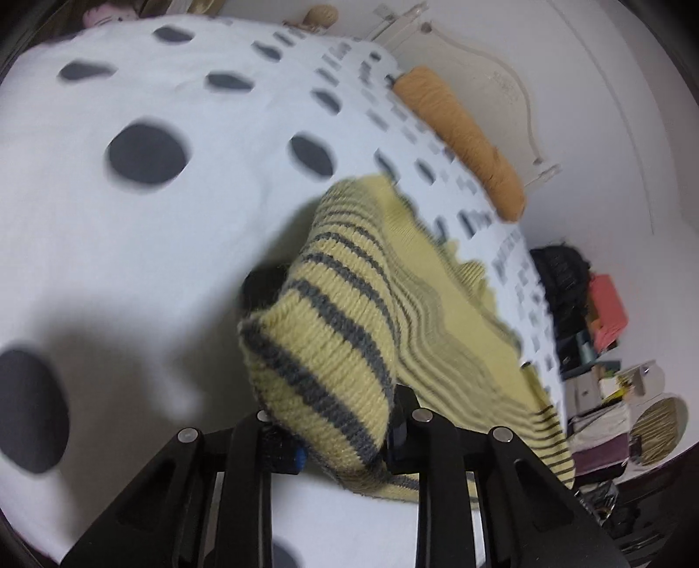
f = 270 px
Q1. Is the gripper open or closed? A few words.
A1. Closed on the striped fabric

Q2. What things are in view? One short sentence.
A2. A striped yellow knit garment, a spotted white bed cover, an orange pillow, a white headboard, a gripper and some clutter are in view.

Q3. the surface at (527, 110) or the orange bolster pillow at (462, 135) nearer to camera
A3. Between the surface at (527, 110) and the orange bolster pillow at (462, 135), the one closer to the camera is the orange bolster pillow at (462, 135).

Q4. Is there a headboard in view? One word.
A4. Yes

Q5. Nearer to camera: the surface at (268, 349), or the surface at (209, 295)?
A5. In the depth comparison of the surface at (268, 349) and the surface at (209, 295), the closer one is the surface at (268, 349).

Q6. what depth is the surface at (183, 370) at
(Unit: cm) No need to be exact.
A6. From the lens, the surface at (183, 370) is about 11 centimetres away.

